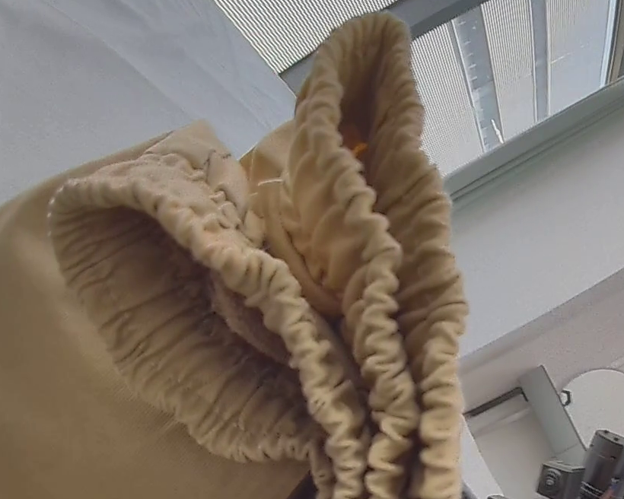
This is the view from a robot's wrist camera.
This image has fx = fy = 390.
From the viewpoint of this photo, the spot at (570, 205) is 179.6cm away.
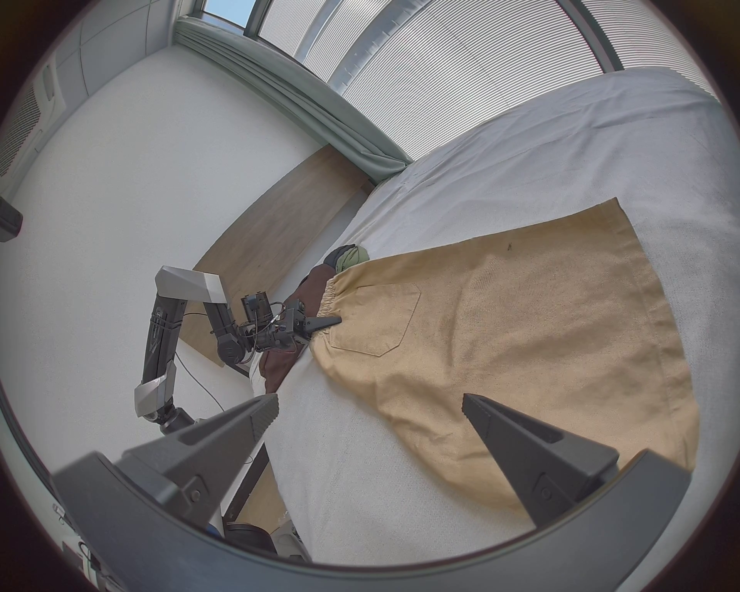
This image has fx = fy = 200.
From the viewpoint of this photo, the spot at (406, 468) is 14.8cm away.
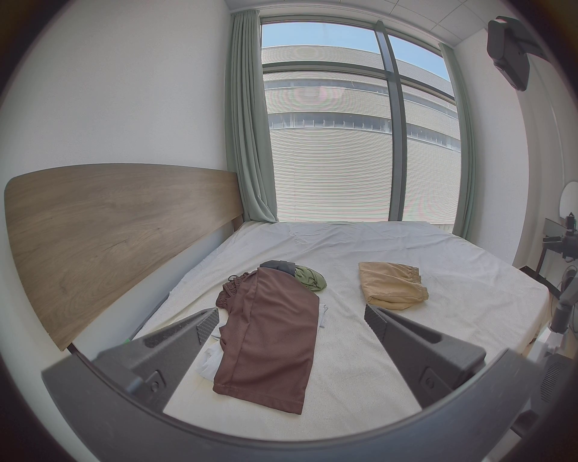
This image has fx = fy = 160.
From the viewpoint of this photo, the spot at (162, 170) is 51.6cm away.
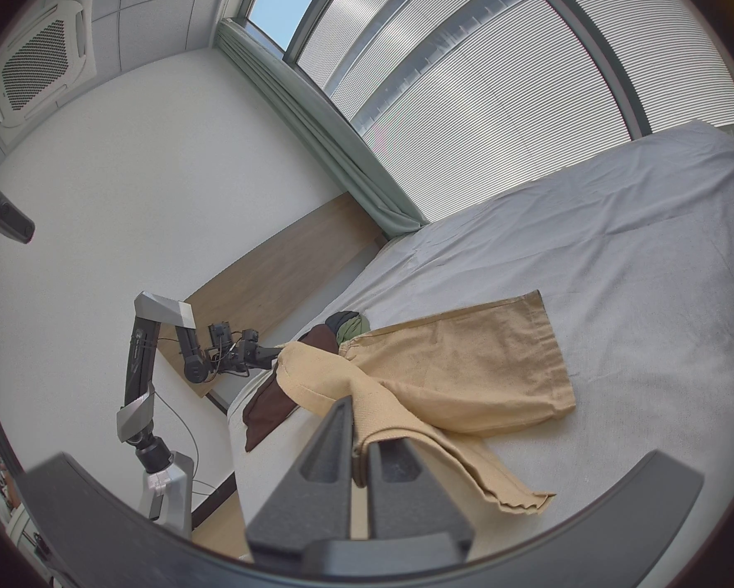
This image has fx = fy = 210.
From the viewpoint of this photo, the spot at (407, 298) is 64.4cm away.
